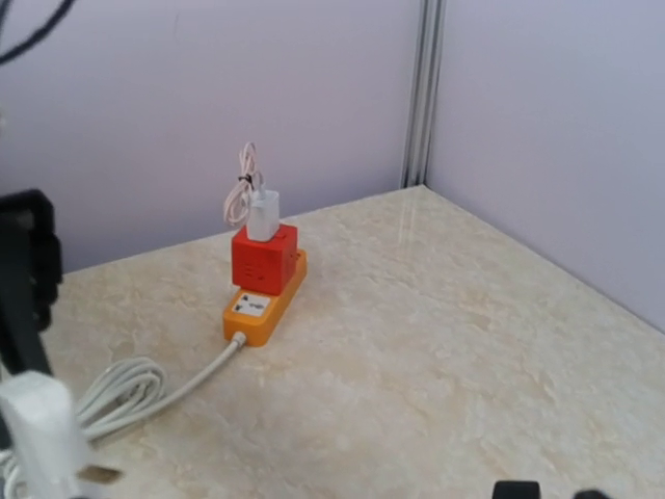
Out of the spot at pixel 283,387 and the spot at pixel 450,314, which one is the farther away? spot at pixel 450,314
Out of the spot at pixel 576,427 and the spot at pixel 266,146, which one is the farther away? spot at pixel 266,146
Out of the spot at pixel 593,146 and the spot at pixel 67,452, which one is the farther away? spot at pixel 593,146
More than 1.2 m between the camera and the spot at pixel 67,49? no
